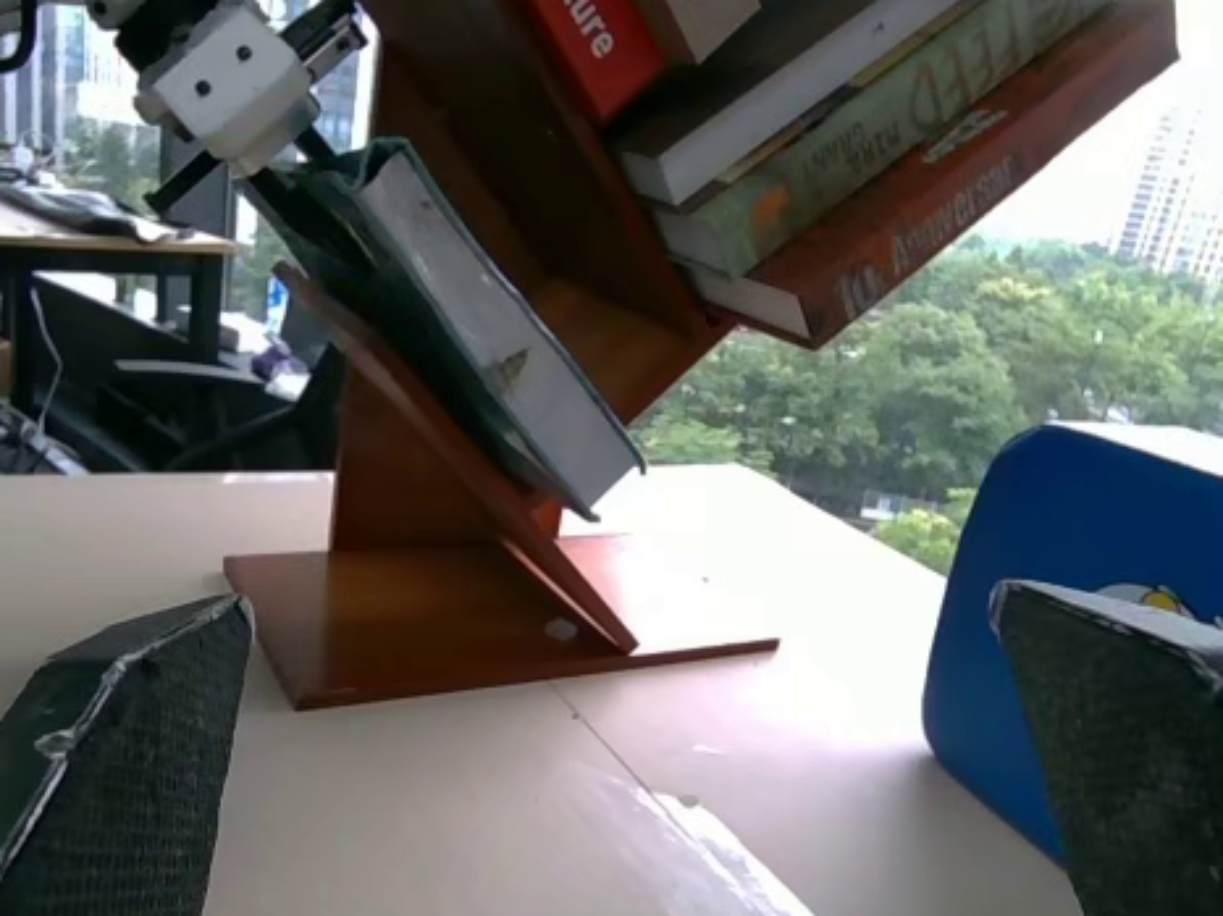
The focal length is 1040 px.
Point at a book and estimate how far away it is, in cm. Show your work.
Pixel: (833, 274)
Endpoints: (739, 316), (1175, 44)
Apparent size = √((1175 - 739)² + (316 - 44)²) = 514 px
Physical size ≈ 22.7 cm
Distance from the camera = focal length × physical size / apparent size = 1040 × 22.7 / 514 = 45.9 cm
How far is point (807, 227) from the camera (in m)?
0.452
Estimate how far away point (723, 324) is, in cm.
50.4
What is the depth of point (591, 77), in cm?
43.0
